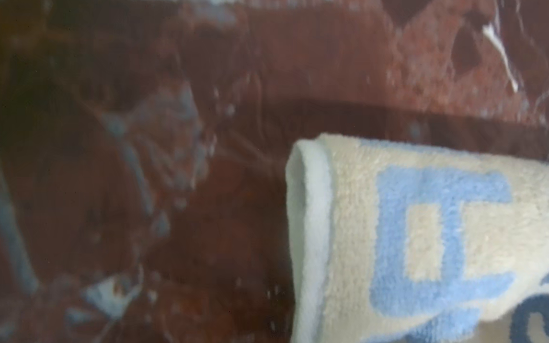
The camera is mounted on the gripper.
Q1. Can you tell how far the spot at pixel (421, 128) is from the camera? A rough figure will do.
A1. 112 mm

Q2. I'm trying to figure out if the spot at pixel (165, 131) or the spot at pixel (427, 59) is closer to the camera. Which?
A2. The spot at pixel (165, 131)

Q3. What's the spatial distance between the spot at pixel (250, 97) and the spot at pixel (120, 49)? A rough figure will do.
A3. 35 mm

